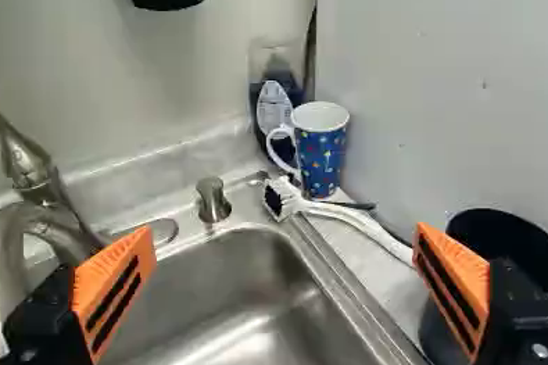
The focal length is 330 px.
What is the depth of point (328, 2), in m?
0.479
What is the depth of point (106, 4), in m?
0.421
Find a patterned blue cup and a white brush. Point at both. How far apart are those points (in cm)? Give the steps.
Patterned blue cup: pixel (321, 154), depth: about 50.1 cm
White brush: pixel (344, 213), depth: about 50.5 cm
Difference across the image: about 9.6 cm
Depth difference = 50.5 - 50.1 = 0.4 cm
Distance = sqrt(difference across the image^2 + depth difference^2) = sqrt(9.6^2 + 0.4^2) = 9.6 cm
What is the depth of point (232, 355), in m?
0.552
